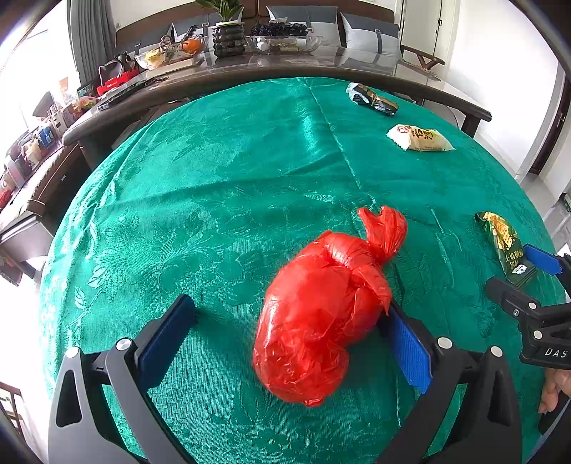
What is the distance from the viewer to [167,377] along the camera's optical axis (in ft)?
0.277

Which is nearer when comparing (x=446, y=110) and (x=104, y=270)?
(x=104, y=270)

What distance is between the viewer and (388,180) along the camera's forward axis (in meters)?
0.169

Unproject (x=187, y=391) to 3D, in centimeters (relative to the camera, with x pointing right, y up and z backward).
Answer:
(-4.8, -7.5, -8.1)

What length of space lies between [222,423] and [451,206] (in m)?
0.230

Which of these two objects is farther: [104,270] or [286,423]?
[104,270]

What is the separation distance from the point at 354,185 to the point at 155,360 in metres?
0.171

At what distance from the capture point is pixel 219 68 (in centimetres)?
35.7

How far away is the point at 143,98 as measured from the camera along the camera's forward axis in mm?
312

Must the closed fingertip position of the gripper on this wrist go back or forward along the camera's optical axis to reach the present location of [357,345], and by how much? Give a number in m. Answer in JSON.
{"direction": "back", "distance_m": 0.035}

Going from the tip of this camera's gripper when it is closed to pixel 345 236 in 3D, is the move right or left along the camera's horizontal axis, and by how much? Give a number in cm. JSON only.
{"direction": "right", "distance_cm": 3.1}

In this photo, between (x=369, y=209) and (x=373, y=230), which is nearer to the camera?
(x=373, y=230)

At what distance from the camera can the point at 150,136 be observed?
226mm

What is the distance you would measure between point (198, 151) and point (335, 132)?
0.145m

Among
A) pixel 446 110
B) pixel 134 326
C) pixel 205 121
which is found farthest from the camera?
pixel 446 110

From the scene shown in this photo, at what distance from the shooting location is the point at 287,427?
0.073 metres

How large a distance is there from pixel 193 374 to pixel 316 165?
0.174 m

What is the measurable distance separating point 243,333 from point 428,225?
14.8 centimetres

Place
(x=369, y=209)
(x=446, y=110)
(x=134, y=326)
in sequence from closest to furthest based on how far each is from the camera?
(x=134, y=326) < (x=369, y=209) < (x=446, y=110)

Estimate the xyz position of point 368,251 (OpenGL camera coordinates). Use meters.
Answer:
(0.040, -0.006, -0.101)

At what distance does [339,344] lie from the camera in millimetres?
78

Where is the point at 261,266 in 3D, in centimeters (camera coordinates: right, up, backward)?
(-1.3, -1.5, -12.3)

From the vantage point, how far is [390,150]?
0.200 metres

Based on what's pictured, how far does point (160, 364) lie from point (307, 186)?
0.482ft

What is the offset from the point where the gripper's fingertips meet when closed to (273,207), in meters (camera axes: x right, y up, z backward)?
(-0.008, 0.057, -0.018)

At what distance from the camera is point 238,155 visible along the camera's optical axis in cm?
18.8

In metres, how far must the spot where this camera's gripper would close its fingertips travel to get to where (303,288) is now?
0.051
